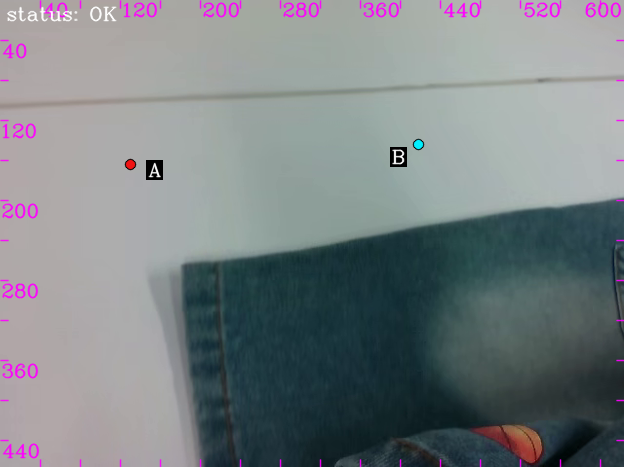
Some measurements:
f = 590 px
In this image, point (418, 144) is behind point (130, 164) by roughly 7.6 centimeters.
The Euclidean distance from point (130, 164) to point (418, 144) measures 18.6 centimeters.
